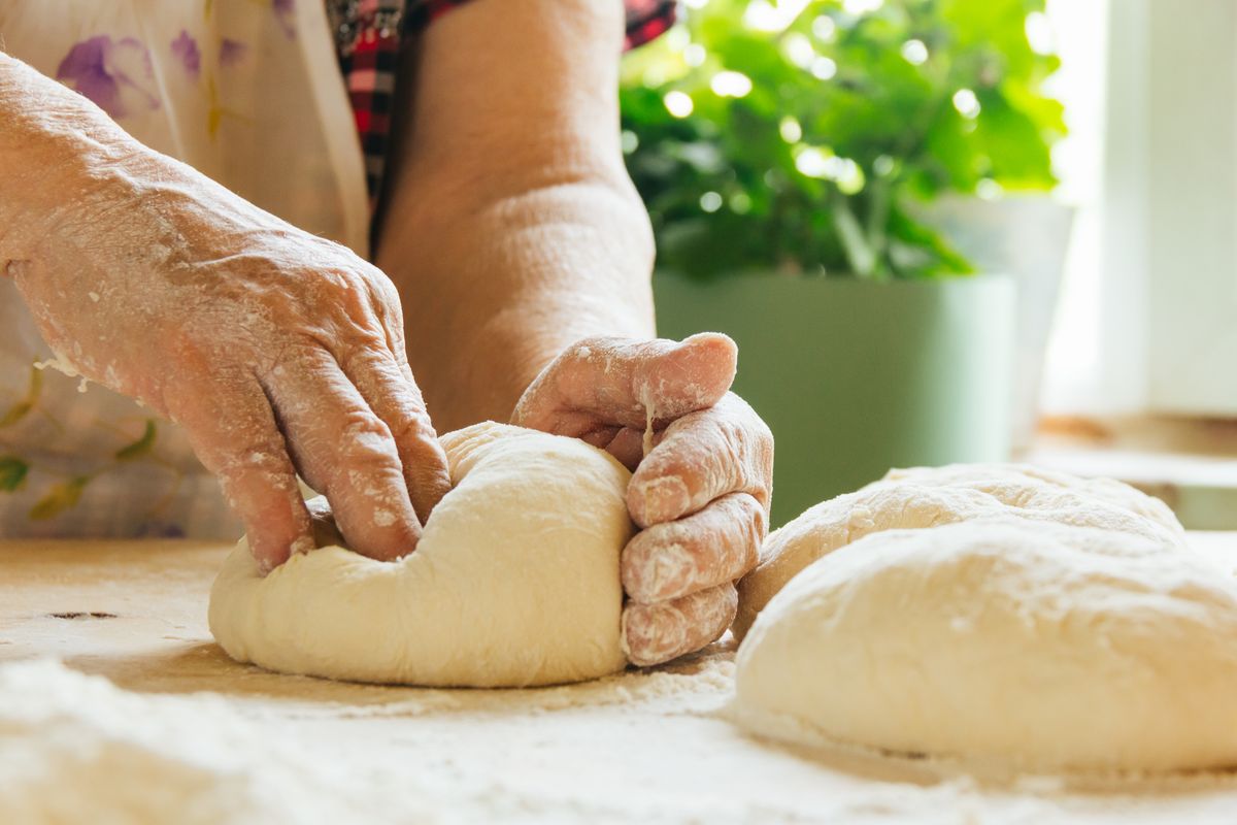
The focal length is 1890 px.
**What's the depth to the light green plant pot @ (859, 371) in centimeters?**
99.1cm.

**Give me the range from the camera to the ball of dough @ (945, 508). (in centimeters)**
55.9cm.

